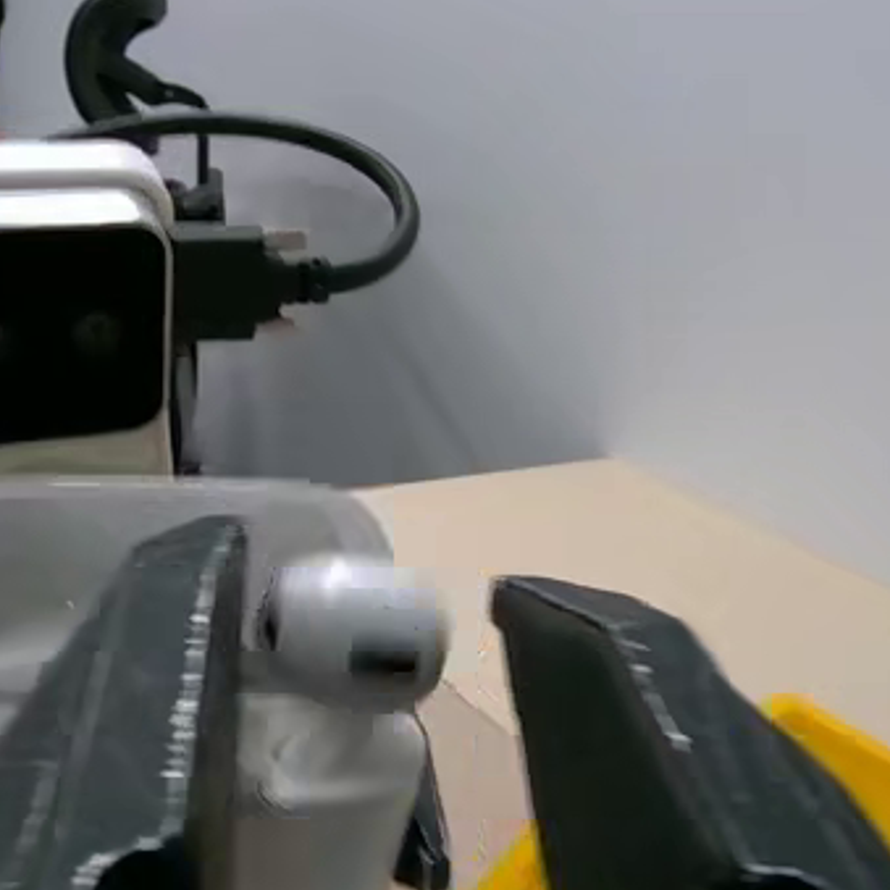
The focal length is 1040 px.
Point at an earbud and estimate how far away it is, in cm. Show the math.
Position in the image: (353, 628)
Endpoints: (261, 620), (443, 644)
Apparent span = √((443 - 261)² + (644 - 620)²) = 184 px
Physical span ≈ 1.8 cm
Depth = focal length · physical span / apparent span = 1040 · 1.8 / 184 = 10.2 cm
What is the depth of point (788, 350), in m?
0.762
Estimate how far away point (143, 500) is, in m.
0.147
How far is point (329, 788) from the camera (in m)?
0.110
